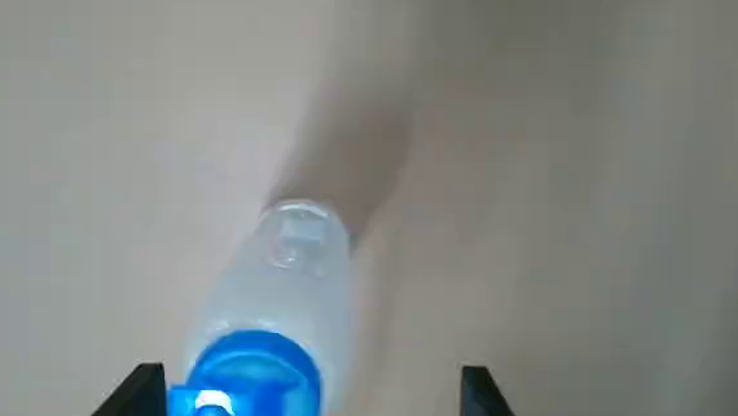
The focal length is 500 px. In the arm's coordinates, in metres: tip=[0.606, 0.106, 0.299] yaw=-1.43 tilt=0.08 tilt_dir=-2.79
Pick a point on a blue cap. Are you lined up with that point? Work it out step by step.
Blue cap: pixel (246, 404)
Spot straight below the gripper: (333, 200)
Error right in the image ≈ -0.033 m
Error up in the image ≈ -0.044 m
Image right, in the arm's axes = (cos(yaw), sin(yaw)) = (cos(-1.43), sin(-1.43)) = (0.140, -0.990)
Image up, in the arm's axes = (-sin(yaw), cos(yaw)) = (0.990, 0.140)
Move = error right * image right + error up * image up = -0.033 * (0.140, -0.990) + (-0.044) * (0.990, 0.140) = (-0.048, 0.027) m
Target = tip + move = (0.606, 0.106) + (-0.048, 0.027) = (0.558, 0.133) m
Distance to move = sqrt((-0.048)^2 + 0.027^2) = 0.055 m
Lined up (within 0.02 m)? 0.055 >= 0.02, so no
